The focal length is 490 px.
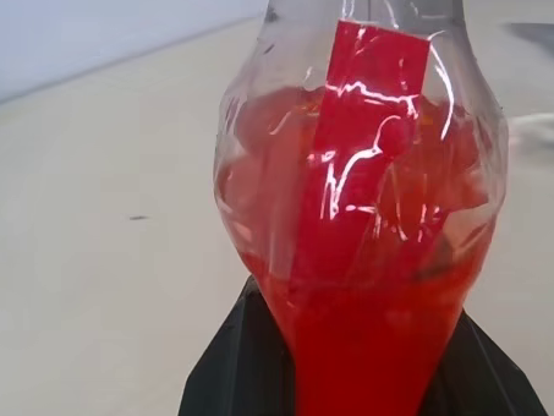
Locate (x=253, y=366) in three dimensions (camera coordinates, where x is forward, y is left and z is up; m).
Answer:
(0.061, 0.003, -0.020)

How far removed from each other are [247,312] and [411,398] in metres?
0.025

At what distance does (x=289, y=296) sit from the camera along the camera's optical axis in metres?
0.063

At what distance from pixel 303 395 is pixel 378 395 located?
0.39 inches

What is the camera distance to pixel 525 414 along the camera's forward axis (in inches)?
2.33

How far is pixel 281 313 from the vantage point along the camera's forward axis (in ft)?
0.211

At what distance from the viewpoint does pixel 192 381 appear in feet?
0.203

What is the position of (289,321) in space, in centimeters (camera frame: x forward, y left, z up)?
(6.3, -0.2, -1.5)

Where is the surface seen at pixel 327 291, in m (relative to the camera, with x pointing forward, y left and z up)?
(0.063, -0.007, -0.011)

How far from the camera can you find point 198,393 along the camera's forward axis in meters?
0.060

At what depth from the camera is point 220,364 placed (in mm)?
62

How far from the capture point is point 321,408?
6.4cm

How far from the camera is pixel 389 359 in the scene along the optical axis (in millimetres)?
62

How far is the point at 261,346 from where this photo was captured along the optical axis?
63mm
